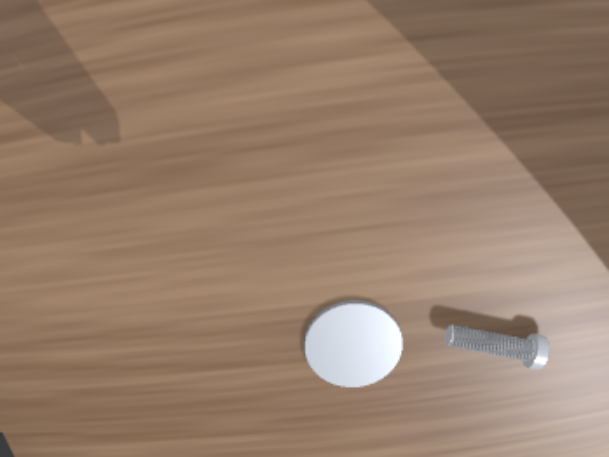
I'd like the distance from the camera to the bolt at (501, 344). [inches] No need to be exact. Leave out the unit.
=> 6
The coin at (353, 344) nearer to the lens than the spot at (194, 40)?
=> no
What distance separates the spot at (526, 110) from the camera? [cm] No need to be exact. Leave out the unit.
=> 14
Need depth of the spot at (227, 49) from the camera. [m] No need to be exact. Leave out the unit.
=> 0.14
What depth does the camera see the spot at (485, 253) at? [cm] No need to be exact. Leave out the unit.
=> 16
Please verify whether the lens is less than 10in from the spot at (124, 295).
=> yes
